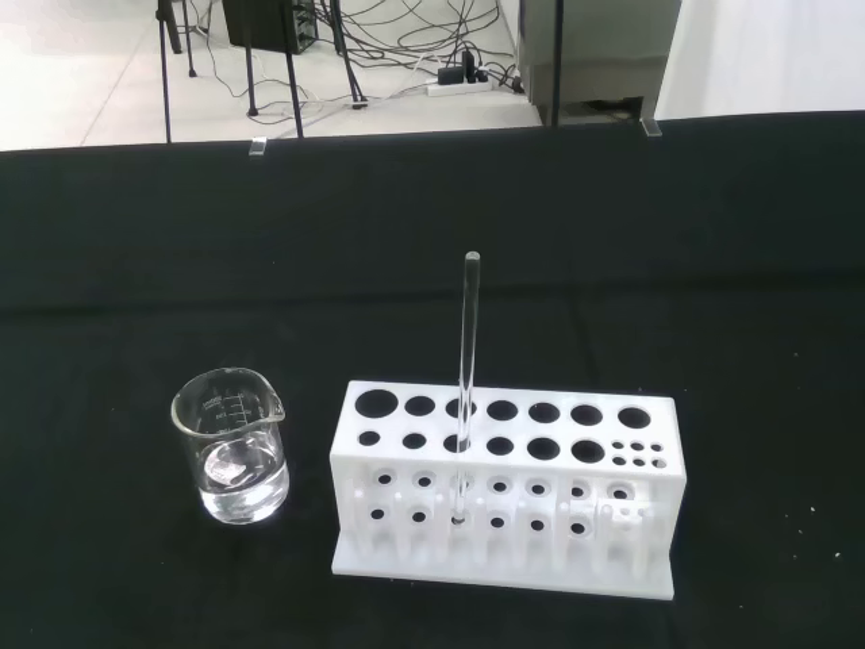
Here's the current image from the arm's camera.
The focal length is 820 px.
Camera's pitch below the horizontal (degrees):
41
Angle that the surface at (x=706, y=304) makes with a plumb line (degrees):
90
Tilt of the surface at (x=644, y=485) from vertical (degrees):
7
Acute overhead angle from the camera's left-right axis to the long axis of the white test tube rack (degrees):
6
